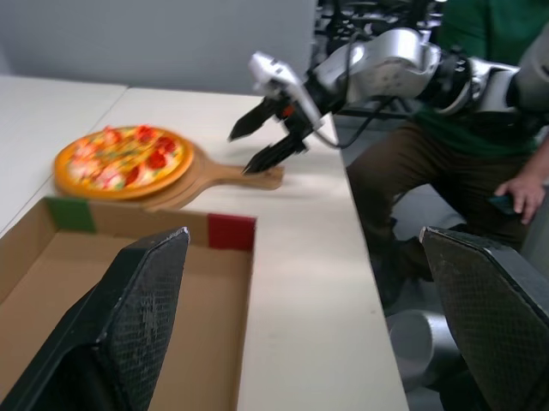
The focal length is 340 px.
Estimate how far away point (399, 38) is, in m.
0.359
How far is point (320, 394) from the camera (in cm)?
25.5
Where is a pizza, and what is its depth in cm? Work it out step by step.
Position in the image: (126, 157)
Endpoints: (65, 161), (185, 155)
Size in pixels = √((185 - 65)² + (161 - 155)²) = 120 px
Real size ≈ 14.2 cm
Distance from the camera = focal length × real size / size in pixels = 340 × 14.2 / 120 = 40.2 cm
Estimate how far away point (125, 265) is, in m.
0.071
